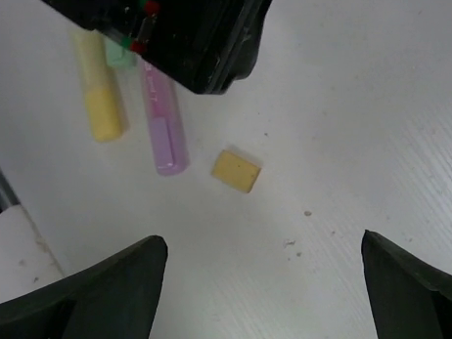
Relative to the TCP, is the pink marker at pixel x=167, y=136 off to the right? No.
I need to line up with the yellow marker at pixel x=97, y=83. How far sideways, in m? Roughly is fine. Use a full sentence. The left-right offset of the yellow marker at pixel x=97, y=83 with respect to the end effector is 0.14 metres to the left.
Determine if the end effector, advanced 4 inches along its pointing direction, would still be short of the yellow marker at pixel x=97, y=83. Yes.
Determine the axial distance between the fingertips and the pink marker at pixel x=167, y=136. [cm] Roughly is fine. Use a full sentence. The gripper's remaining advance to be level with the pink marker at pixel x=167, y=136 is 15 centimetres.
